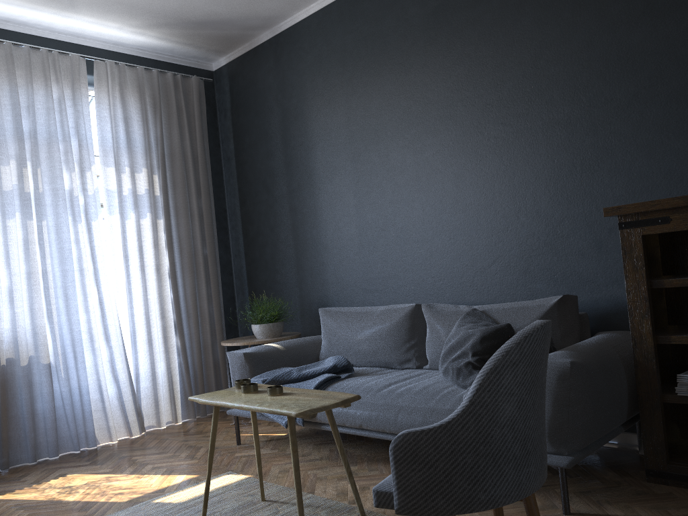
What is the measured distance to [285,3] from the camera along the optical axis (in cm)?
430

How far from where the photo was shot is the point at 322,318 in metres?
3.99

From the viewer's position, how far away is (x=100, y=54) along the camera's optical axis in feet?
15.1

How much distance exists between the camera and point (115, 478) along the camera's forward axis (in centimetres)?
333

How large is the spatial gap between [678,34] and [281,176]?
2890mm

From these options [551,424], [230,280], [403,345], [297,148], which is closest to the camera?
[551,424]

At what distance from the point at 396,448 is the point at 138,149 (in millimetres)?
3702

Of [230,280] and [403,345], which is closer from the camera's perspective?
[403,345]

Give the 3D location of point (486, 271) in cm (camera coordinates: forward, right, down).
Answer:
(348, 83, 2)

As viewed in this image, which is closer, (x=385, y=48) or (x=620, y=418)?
(x=620, y=418)

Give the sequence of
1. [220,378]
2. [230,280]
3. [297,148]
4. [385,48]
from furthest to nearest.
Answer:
[230,280] → [220,378] → [297,148] → [385,48]

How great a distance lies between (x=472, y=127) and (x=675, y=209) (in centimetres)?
139

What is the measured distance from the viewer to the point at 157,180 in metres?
4.62

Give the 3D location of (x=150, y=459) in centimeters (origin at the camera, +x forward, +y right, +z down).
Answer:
(364, -118, 117)

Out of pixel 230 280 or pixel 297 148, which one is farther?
pixel 230 280

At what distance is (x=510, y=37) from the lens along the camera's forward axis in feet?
10.8

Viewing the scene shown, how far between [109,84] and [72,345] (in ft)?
6.34

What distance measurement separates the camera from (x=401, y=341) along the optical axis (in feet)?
11.5

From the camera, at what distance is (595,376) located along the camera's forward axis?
91.9 inches

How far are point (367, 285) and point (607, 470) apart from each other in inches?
77.2

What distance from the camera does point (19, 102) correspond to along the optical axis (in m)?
3.96

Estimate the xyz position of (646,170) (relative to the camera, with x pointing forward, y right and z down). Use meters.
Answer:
(2.83, 1.44, -0.46)

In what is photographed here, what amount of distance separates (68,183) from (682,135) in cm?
375
